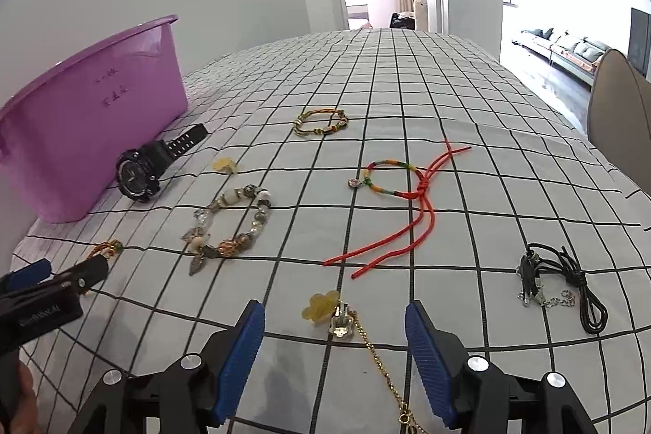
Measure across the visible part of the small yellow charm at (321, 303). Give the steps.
Actual size ~ 1.6 cm
Edges: (312, 322), (327, 292)
Size in pixels = sqrt((327 - 312)**2 + (322 - 292)**2) = 34 px
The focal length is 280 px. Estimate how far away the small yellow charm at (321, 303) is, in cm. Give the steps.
Depth = focal length * actual size / size in pixels = 280 * 1.6 / 34 = 13.2 cm
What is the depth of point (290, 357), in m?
0.125
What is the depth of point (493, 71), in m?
0.399
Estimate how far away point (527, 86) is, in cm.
34.2
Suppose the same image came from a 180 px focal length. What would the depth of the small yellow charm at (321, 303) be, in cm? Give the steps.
Depth = focal length * actual size / size in pixels = 180 * 1.6 / 34 = 8.5 cm
